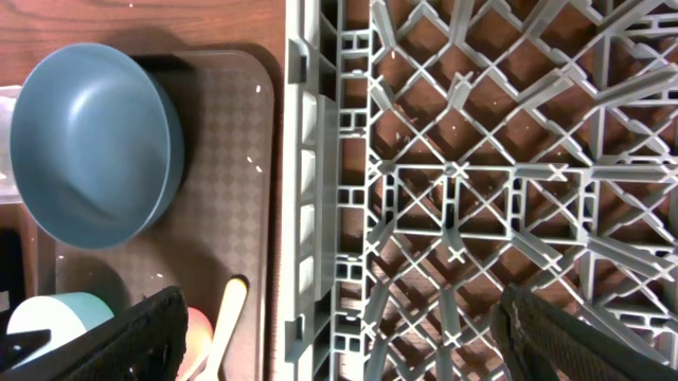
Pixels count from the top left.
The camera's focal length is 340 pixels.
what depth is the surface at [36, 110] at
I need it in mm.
360 millimetres

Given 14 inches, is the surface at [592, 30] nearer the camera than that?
yes

